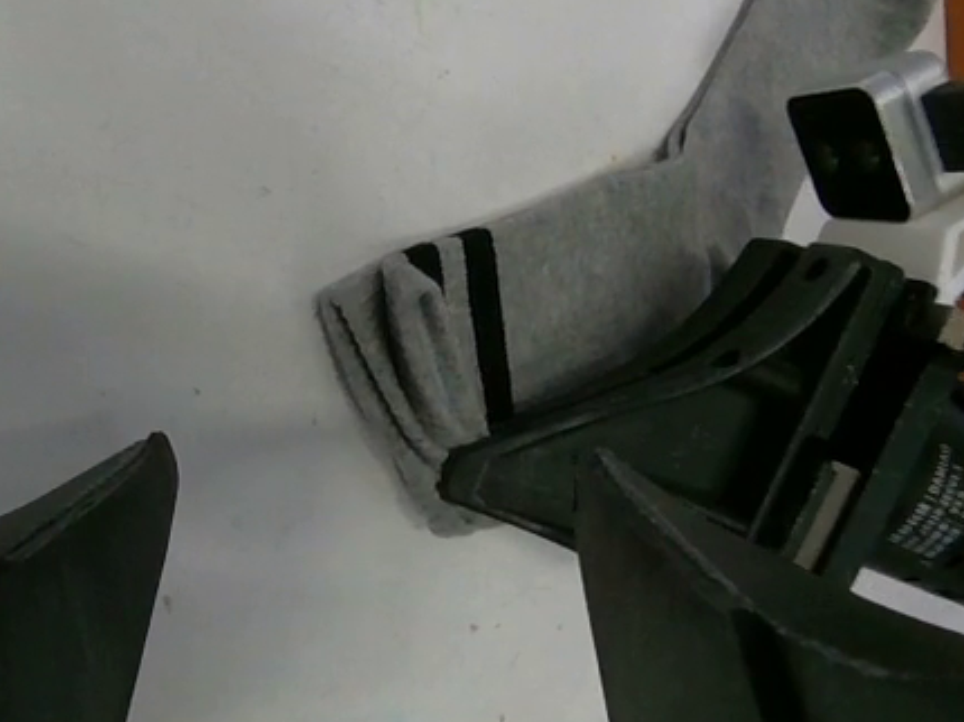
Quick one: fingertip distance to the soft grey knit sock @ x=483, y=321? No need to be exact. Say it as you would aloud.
Ten centimetres

